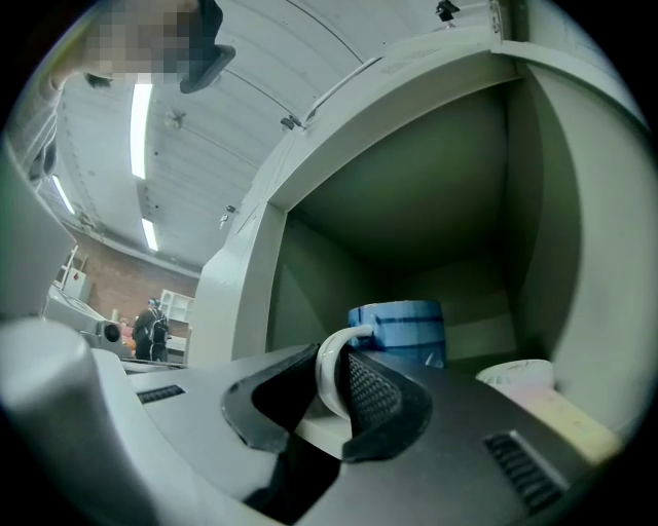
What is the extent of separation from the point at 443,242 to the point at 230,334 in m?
0.36

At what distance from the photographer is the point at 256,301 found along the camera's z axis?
122mm

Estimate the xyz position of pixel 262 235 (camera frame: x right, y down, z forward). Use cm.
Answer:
(-6.6, -2.9, 14.8)

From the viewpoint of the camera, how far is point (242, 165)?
5.034 ft

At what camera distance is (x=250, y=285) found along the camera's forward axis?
4.91 inches

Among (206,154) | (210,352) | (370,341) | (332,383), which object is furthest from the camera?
(206,154)

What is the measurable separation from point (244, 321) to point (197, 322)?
0.19 meters

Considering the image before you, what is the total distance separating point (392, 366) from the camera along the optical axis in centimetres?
7.0

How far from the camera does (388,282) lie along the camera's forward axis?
435mm

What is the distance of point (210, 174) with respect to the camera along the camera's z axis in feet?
5.03

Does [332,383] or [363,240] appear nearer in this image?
[332,383]

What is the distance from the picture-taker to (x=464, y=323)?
282 millimetres

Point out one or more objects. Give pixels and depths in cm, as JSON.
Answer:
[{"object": "mug", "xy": [399, 331], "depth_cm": 8.6}]

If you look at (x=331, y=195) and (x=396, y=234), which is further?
(x=396, y=234)

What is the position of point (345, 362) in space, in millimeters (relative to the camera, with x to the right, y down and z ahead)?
(12, 65, 93)

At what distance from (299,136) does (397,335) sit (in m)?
0.31

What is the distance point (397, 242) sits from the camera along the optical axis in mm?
274

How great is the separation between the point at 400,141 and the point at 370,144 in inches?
1.52
